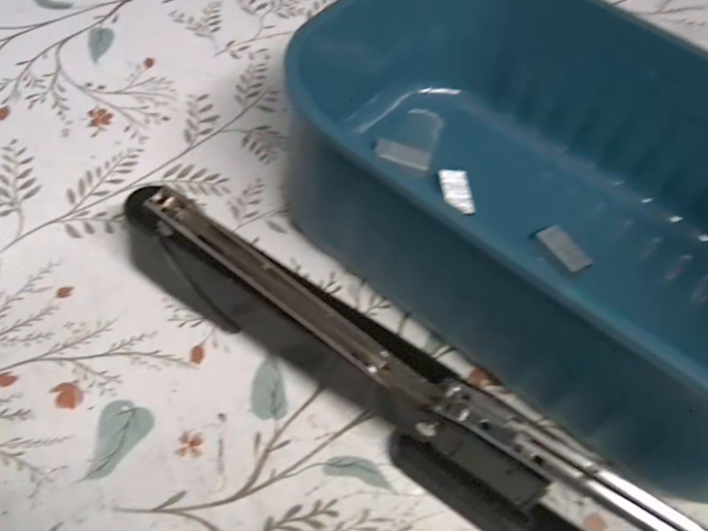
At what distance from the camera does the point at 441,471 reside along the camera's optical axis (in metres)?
0.23

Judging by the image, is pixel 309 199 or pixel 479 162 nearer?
pixel 309 199

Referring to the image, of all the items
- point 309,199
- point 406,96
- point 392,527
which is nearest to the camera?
point 392,527

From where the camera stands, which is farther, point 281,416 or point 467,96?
point 467,96

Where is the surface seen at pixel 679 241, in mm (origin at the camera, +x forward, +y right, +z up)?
(352, 148, 7)

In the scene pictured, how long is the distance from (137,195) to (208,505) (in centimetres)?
11.9

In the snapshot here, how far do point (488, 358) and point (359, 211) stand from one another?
73mm

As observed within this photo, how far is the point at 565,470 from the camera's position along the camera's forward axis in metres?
0.23

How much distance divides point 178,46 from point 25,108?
9.5cm

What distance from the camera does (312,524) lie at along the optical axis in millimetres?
218

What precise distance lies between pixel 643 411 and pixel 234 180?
192 mm

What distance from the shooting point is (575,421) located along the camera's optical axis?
25.6 centimetres

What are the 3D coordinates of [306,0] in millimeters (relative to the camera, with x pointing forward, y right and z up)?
(430, -34, 148)

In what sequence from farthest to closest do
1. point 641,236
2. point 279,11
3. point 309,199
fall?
point 279,11, point 641,236, point 309,199

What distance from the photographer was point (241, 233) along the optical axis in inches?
11.68

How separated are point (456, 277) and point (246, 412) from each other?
89mm

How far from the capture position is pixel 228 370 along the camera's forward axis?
0.816 feet

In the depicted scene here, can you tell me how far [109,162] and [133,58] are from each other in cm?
7.9

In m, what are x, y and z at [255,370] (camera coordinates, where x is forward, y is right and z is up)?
(0.252, -0.039, -0.039)

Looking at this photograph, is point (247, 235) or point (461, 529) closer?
point (461, 529)

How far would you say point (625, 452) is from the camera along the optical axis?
24.9cm

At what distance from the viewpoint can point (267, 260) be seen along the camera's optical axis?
0.25 m

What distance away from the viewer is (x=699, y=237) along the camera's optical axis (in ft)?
1.16
